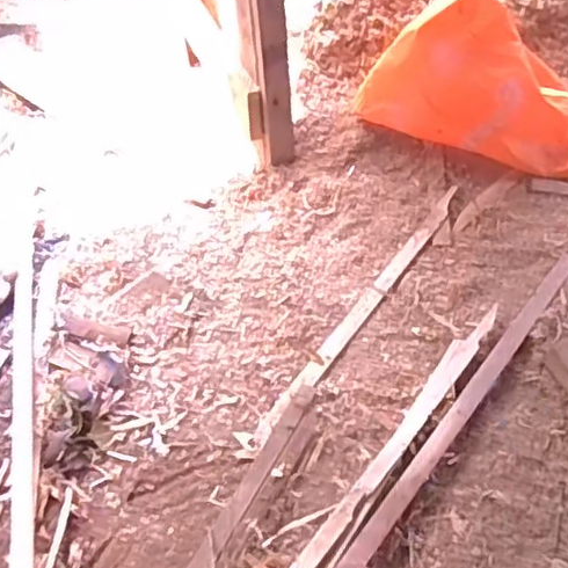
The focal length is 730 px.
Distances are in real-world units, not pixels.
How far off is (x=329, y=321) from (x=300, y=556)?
0.33 meters

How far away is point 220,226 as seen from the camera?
1.14 metres

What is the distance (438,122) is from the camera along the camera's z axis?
45.77 inches

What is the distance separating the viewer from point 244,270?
3.521 feet

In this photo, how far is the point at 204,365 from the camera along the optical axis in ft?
3.17

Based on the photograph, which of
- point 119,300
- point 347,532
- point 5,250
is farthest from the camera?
point 5,250

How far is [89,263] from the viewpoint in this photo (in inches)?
44.37

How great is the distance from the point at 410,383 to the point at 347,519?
0.693 ft

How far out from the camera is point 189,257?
1107 mm

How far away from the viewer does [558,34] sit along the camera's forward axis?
52.50 inches

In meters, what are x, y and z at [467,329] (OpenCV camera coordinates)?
(0.245, 0.061, 0.964)

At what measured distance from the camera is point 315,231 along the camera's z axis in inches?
43.47

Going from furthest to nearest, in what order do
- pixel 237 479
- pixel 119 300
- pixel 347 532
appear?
1. pixel 119 300
2. pixel 237 479
3. pixel 347 532

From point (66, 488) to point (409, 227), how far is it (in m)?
0.59

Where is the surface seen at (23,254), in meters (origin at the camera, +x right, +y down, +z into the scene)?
(-0.412, -0.047, 1.157)

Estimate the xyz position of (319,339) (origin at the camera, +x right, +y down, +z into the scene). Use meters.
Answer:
(0.047, 0.073, 0.969)

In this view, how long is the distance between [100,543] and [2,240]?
0.62 meters

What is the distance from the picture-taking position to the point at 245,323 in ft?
3.31

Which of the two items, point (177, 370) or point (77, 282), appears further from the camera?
point (77, 282)

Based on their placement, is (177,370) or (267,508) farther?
(177,370)

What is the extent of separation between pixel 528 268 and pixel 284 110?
0.44 meters

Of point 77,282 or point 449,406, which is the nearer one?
point 449,406

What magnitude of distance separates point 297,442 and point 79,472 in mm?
258
